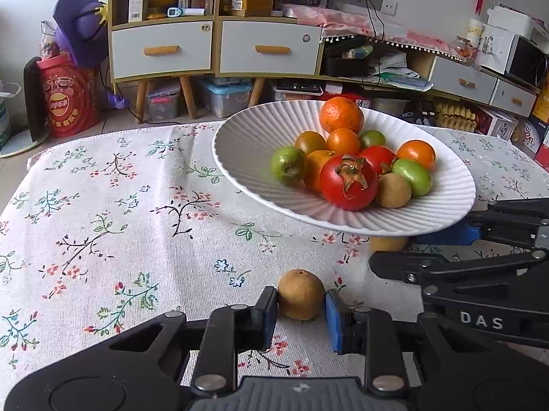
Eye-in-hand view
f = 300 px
If the photo were rotated 360 degrees, which side would the matte tan longan at <392, 191> end up on, left or right?
Right.

A sideways reach starts at the matte tan longan at <392, 191> and ends at the loose brown longan at <301, 294>. Which image direction is that, left or right?
Left.

